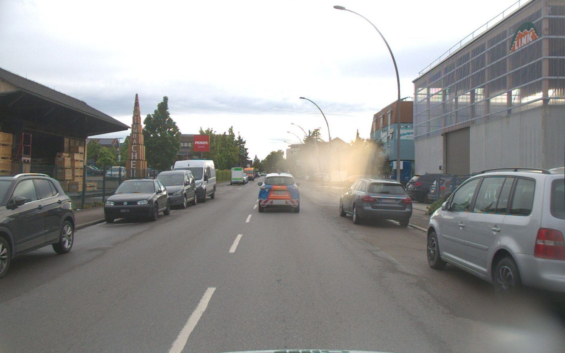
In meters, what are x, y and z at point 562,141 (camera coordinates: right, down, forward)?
(17.09, -1.93, 29.47)

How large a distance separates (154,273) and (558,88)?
97.2 ft

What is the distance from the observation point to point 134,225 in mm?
15162

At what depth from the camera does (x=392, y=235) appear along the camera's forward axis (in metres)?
12.4

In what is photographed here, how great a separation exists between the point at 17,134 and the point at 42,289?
25.2 meters

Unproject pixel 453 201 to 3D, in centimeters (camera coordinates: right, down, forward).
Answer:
(268, 42, 764)

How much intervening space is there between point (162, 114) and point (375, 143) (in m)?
31.3

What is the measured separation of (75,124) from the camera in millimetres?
39134

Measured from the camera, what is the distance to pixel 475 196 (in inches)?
272

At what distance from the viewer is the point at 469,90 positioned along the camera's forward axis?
40449 millimetres

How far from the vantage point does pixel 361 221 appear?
14971 millimetres

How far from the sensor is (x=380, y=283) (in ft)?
22.8

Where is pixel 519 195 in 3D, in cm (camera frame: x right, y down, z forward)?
(276, 24, 565)

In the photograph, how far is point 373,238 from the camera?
465 inches

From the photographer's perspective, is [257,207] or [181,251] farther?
[257,207]

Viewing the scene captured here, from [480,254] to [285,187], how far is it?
12.6m

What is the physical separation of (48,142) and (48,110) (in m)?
7.36

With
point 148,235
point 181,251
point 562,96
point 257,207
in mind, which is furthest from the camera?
point 562,96

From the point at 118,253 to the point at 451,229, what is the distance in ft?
20.8

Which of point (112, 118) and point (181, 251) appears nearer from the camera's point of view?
point (181, 251)

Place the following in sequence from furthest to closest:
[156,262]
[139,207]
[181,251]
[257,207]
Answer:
[257,207], [139,207], [181,251], [156,262]

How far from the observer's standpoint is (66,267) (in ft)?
27.0

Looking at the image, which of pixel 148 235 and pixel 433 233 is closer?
pixel 433 233
